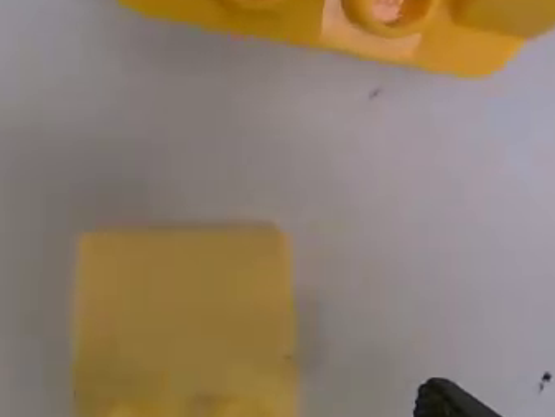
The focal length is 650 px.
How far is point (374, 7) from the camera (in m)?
0.073
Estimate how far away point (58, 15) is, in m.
0.095
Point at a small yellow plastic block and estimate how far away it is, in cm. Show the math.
Location: (183, 327)
Endpoints: (76, 399), (295, 392)
Size in pixels = √((295 - 76)² + (399 - 392)²) = 219 px
True size ≈ 2.8 cm
Depth = focal length × true size / size in pixels = 650 × 2.8 / 219 = 8.3 cm
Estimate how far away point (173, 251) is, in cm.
8.7
